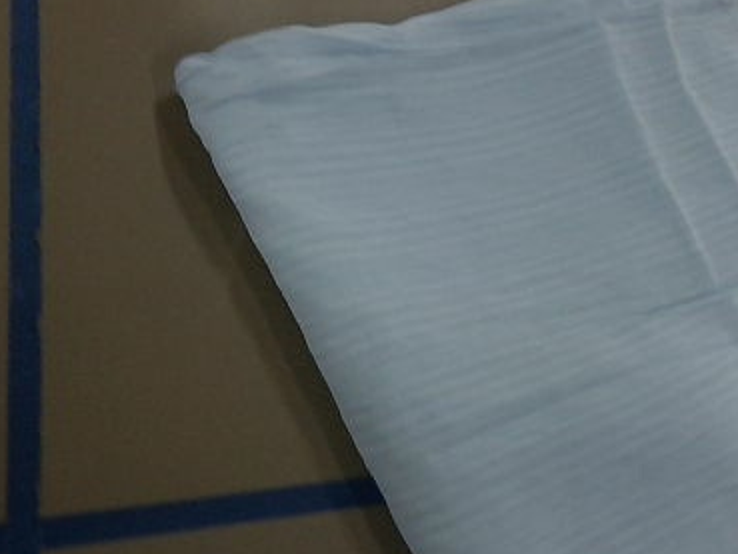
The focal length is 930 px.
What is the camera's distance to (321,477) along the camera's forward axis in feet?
1.04

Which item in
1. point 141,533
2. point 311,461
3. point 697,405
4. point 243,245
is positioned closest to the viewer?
point 141,533

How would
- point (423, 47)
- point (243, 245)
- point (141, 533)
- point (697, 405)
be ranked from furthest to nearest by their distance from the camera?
point (423, 47)
point (697, 405)
point (243, 245)
point (141, 533)

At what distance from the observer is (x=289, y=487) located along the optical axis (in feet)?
1.03

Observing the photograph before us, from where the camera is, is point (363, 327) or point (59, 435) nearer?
point (59, 435)

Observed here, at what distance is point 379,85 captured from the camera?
38.0 centimetres

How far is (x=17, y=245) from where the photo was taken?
318mm

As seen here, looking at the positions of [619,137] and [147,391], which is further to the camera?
[619,137]

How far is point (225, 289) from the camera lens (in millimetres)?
333

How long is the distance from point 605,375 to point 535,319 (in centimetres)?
3.5

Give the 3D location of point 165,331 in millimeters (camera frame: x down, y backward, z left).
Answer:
(18, -321, 69)

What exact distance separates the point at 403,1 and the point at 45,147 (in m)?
0.17

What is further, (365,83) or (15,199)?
(365,83)

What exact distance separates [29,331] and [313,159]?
0.387ft

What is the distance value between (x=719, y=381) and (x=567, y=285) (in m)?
0.07

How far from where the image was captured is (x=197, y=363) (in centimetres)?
32.0

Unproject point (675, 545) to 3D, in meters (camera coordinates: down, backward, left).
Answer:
(0.099, -0.343, -0.113)

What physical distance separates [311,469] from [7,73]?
17.9cm

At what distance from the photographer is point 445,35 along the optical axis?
1.321ft

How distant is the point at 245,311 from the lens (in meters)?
0.33

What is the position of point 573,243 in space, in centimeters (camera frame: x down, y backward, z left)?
(-1.4, -38.2, -8.5)

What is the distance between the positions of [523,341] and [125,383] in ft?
0.48

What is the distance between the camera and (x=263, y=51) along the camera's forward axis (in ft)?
1.18
